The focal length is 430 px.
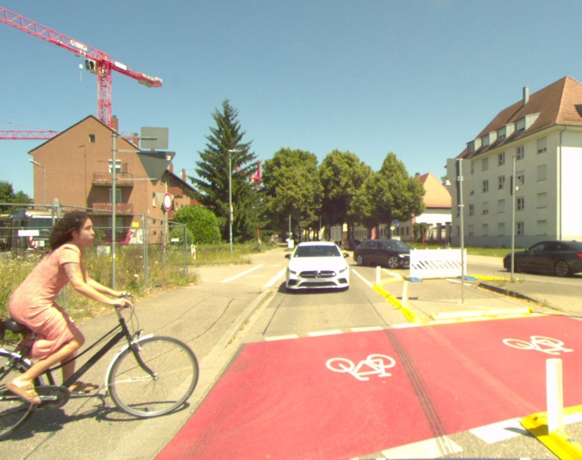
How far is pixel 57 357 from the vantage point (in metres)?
3.58

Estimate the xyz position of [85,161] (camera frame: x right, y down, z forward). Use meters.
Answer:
(-18.31, -6.23, 45.04)

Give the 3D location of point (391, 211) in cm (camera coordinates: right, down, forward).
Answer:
(1164, -211, 4753)

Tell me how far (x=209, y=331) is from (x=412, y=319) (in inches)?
145

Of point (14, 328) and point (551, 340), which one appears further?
point (551, 340)

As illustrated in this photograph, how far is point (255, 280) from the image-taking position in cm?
1784

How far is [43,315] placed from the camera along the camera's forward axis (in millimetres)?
3868

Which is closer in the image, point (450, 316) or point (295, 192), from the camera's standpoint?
point (450, 316)

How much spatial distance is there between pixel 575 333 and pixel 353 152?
235 ft

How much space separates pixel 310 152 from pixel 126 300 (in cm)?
7260

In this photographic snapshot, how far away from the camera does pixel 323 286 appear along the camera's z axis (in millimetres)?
11620

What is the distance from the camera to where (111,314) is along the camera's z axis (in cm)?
916

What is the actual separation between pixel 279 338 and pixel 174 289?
661cm

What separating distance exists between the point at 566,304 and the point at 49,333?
30.5ft

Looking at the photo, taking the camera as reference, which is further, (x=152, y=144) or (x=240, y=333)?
(x=152, y=144)

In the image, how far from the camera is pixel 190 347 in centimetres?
684

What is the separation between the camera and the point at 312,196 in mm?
66796

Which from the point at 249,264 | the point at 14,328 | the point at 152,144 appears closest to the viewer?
the point at 14,328

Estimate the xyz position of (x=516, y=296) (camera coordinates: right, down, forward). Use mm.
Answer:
(5577, 1635, 9633)

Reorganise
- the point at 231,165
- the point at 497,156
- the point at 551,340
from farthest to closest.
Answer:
the point at 231,165 > the point at 497,156 > the point at 551,340

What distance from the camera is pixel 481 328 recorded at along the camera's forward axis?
7114 mm

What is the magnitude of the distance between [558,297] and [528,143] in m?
37.9

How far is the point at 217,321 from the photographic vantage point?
8.57 metres
